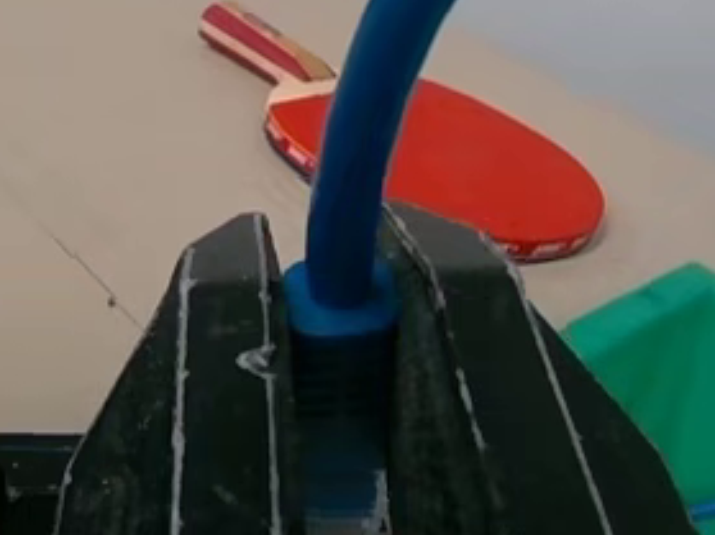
Operator: closest to cam between point (588,508) and point (96,175)?
Robot: point (588,508)
Operator: What's the camera depth reading for point (408,231) in cm?
Robot: 8.6 centimetres
Operator: the depth at point (321,385) in cm?
Robot: 8.3 centimetres
Operator: Depth to point (8,188), please. (Unit: cm)
Robot: 38.5 centimetres
Operator: how far point (8,188) from point (188,305)
(Unit: cm)
Robot: 33.5 centimetres
